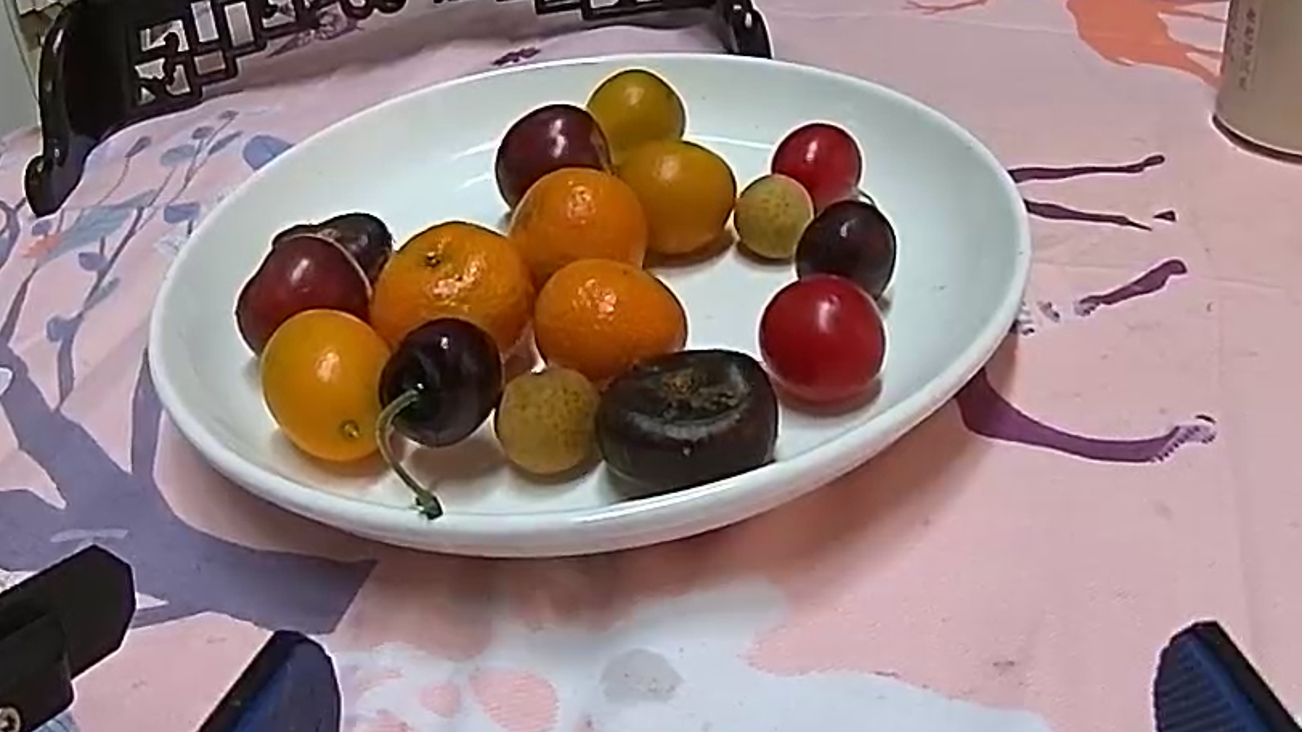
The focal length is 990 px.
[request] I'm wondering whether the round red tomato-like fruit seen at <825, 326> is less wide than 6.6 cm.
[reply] Yes
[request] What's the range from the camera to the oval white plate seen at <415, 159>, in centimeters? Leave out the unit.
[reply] 35.0
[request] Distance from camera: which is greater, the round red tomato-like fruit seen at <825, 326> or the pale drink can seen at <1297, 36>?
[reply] pale drink can
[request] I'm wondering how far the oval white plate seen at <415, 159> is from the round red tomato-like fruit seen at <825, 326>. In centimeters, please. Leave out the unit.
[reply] 19.6
